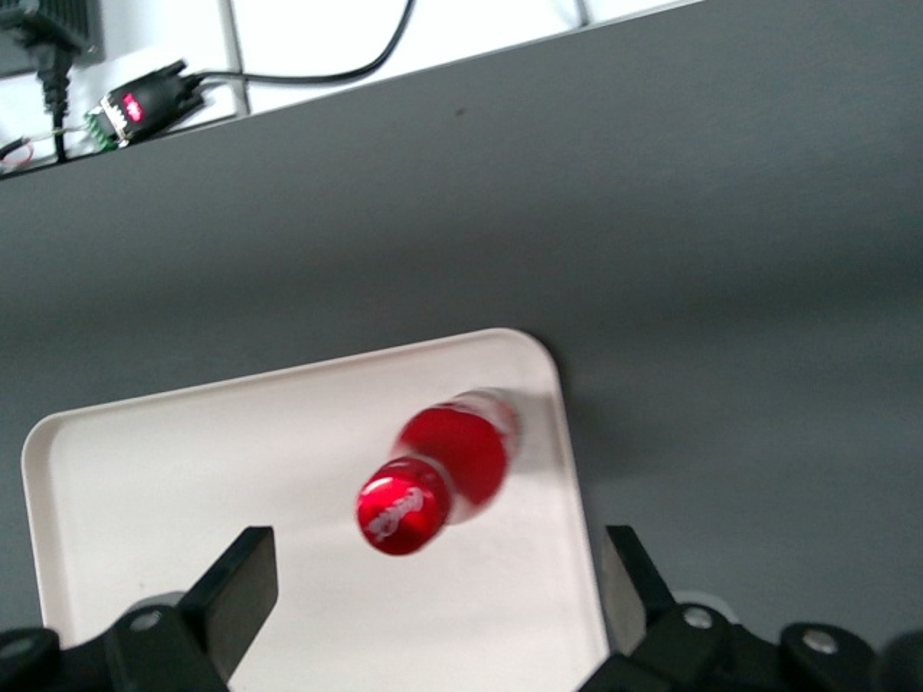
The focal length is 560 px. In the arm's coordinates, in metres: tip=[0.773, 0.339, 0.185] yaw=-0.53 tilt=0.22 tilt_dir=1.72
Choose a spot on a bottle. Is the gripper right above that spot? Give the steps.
Bottle: at (453, 453)
Going straight down, the gripper lands at: (472, 480)
Offset right in the image: about -0.008 m
Offset up in the image: about 0.012 m
Image right, in the arm's axes = (cos(yaw), sin(yaw)) = (cos(-0.53), sin(-0.53)) = (0.863, -0.506)
Image up, in the arm's axes = (-sin(yaw), cos(yaw)) = (0.506, 0.863)
Move = offset right * image right + offset up * image up = -0.008 * (0.863, -0.506) + 0.012 * (0.506, 0.863) = (-0.001, 0.014) m
New position = tip + move = (0.773, 0.339) + (-0.001, 0.014) = (0.772, 0.353) m
Length of the move = sqrt((-0.001)^2 + 0.014^2) = 0.014 m
Lined up (within 0.02 m)? 0.014 < 0.02, so yes
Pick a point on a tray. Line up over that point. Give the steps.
Tray: at (142, 486)
Going straight down, the gripper lands at: (472, 480)
Offset right in the image: about -0.248 m
Offset up in the image: about -0.032 m
Image right, in the arm's axes = (cos(yaw), sin(yaw)) = (cos(-0.53), sin(-0.53)) = (0.863, -0.506)
Image up, in the arm's axes = (-sin(yaw), cos(yaw)) = (0.506, 0.863)
Move = offset right * image right + offset up * image up = -0.248 * (0.863, -0.506) + (-0.032) * (0.506, 0.863) = (-0.230, 0.098) m
New position = tip + move = (0.773, 0.339) + (-0.230, 0.098) = (0.543, 0.437) m
Length of the move = sqrt((-0.230)^2 + 0.098^2) = 0.250 m
Lined up already (within 0.02 m)? 0.250 >= 0.02, so no
